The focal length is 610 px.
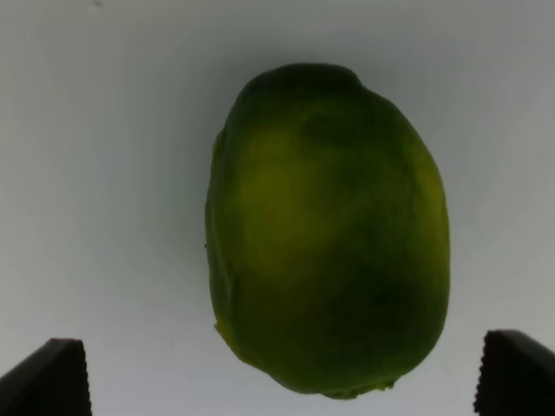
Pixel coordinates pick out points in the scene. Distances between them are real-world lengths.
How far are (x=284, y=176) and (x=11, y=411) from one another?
0.060 metres

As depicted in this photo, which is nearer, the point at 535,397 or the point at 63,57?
the point at 535,397

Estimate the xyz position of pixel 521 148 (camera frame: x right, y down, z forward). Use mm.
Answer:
(72, -18, 186)

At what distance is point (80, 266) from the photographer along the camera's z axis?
0.557 ft

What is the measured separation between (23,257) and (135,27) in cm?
6.9

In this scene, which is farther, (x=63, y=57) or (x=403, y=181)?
(x=63, y=57)

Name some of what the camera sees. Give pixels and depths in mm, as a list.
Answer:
- bumpy green citrus [329, 232]: 119 mm

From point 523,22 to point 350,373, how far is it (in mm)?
117

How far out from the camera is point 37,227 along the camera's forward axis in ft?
0.548

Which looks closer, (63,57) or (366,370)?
(366,370)

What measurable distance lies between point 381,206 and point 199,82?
7.1 cm

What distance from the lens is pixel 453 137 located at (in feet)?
0.597

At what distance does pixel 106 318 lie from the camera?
17.2cm

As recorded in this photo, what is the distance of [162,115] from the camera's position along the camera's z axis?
0.169 metres

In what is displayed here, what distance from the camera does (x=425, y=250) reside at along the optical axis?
5.12 inches

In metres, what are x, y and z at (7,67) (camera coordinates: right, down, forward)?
(-0.071, -0.037, 0.162)

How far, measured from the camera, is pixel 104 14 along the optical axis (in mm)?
164

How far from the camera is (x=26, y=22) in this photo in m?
0.161
